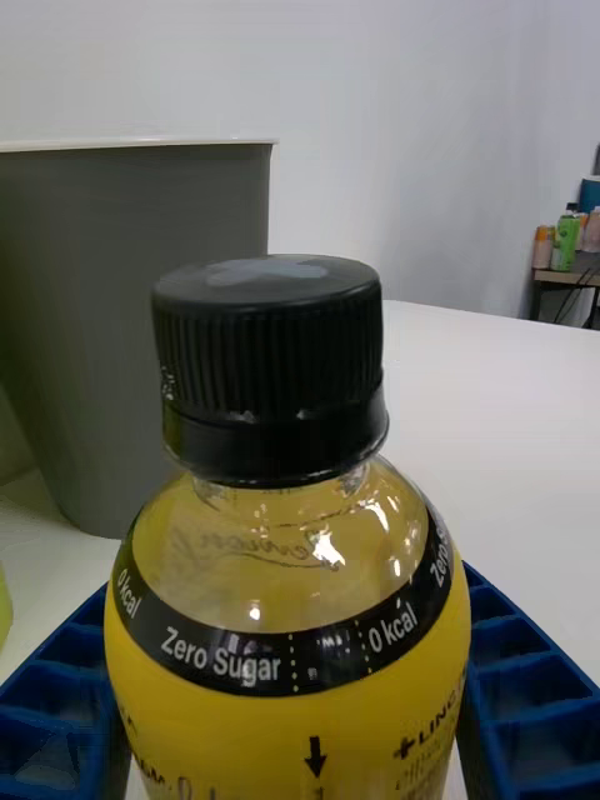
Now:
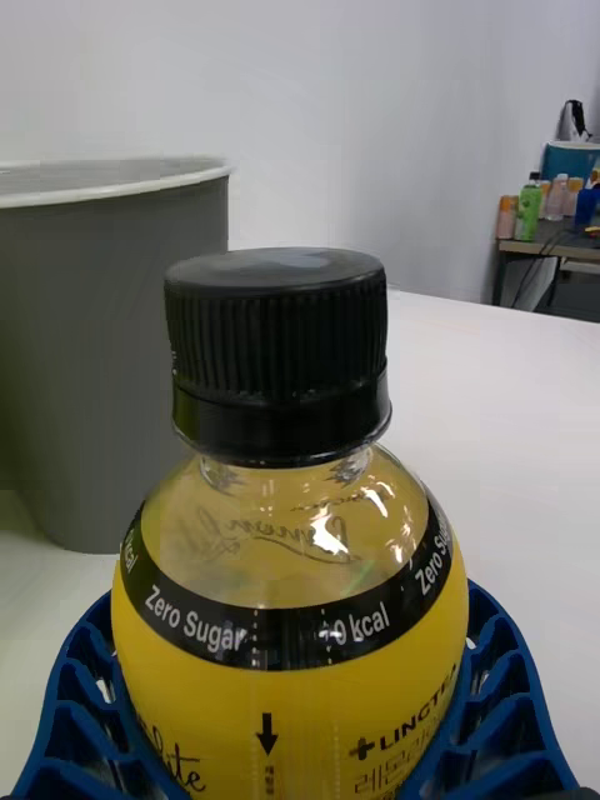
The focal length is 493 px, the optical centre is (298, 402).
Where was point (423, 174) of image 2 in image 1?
[459, 196]
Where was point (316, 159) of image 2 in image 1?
[354, 172]
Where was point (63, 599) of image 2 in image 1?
[76, 581]
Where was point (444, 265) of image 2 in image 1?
[478, 290]
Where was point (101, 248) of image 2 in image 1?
[138, 201]
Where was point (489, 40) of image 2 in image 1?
[527, 70]
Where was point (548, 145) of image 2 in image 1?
[584, 180]
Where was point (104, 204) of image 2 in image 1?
[143, 154]
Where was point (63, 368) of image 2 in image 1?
[92, 329]
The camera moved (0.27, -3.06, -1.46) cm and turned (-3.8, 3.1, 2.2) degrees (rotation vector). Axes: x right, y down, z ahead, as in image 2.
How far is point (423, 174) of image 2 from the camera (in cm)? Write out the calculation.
Match in image 1: (459, 196)
Lens distortion: small
With the camera's turn undone = (459, 196) rotated by (3.8, -3.1, -2.2) degrees = (426, 154)
Parallax in y = 154 - 174 = -20 px
Pixels from centre = 154 - 402 = -248 px
Depth = (focal length * move down - pixels from centre * move ahead) / parallax = (493 * (-3.06) - (-248) * (-1.46)) / (-20) = (-1508.58 - 362.08) / (-20) = -1870.66 / (-20) = 93.5 cm
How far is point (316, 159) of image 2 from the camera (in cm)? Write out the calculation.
Match in image 1: (354, 172)
Lens distortion: small
With the camera's turn undone = (354, 172) rotated by (3.8, -3.1, -2.2) degrees = (319, 130)
Parallax in y = 130 - 159 = -29 px
Pixels from centre = 130 - 402 = -272 px
Depth = (focal length * move down - pixels from centre * move ahead) / parallax = (493 * (-3.06) - (-272) * (-1.46)) / (-29) = (-1508.58 - 397.12) / (-29) = -1905.7 / (-29) = 65.7 cm
